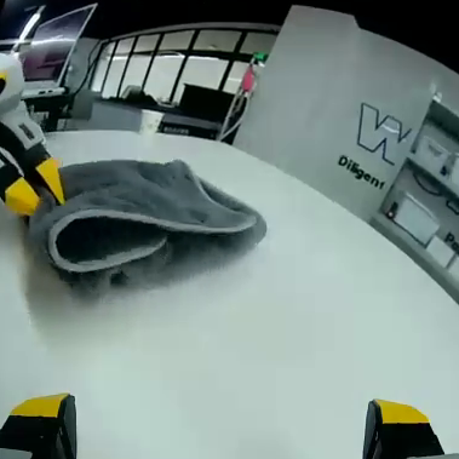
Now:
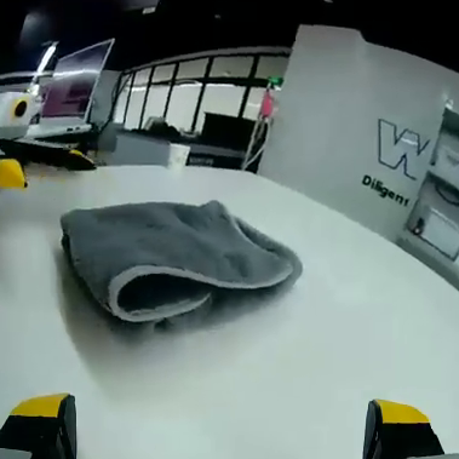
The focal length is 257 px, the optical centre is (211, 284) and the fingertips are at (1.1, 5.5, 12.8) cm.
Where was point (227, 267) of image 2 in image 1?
[185, 216]
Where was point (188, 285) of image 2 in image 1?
[138, 230]
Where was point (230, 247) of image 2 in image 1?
[191, 204]
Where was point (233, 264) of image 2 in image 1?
[192, 216]
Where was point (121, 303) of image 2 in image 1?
[64, 251]
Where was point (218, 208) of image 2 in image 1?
[182, 168]
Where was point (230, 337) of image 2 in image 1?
[191, 295]
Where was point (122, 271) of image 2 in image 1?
[66, 216]
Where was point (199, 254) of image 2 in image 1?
[157, 205]
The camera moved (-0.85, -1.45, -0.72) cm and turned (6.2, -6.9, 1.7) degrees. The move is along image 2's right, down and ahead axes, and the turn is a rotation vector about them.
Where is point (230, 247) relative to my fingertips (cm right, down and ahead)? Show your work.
In image 1: (191, 204)
Lens distortion: too large to triangulate
Estimated depth ≈ 27.1 cm
Right of the camera = (x - centre x) × depth / focal length = (230 - 211) × 27.1 / 257 = 2.0 cm
Down from the camera = (y - centre y) × depth / focal length = (247 - 284) × 27.1 / 257 = -3.9 cm
From the fingertips = (right, down, depth) - fingertips = (2.0, -3.9, 27.1) - (1.1, 5.5, 12.8) = (0.9, -9.4, 14.3) cm
If I closed now, would that point be between the fingertips? no
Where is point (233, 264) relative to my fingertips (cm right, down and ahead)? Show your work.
In image 1: (192, 216)
Lens distortion: too large to triangulate
Estimated depth ≈ 24.5 cm
Right of the camera = (x - centre x) × depth / focal length = (233 - 211) × 24.5 / 257 = 2.1 cm
Down from the camera = (y - centre y) × depth / focal length = (264 - 284) × 24.5 / 257 = -1.9 cm
From the fingertips = (right, down, depth) - fingertips = (2.1, -1.9, 24.5) - (1.1, 5.5, 12.8) = (1.0, -7.4, 11.7) cm
If I closed now, would that point be between the fingertips? no
